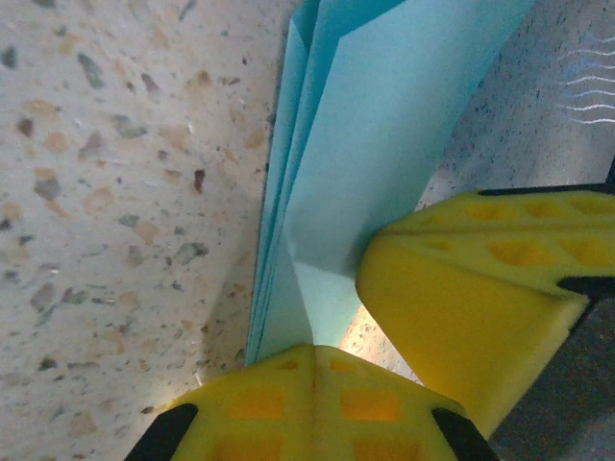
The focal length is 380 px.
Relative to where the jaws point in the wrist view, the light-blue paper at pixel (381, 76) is 7 cm up.
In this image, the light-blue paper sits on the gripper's right.
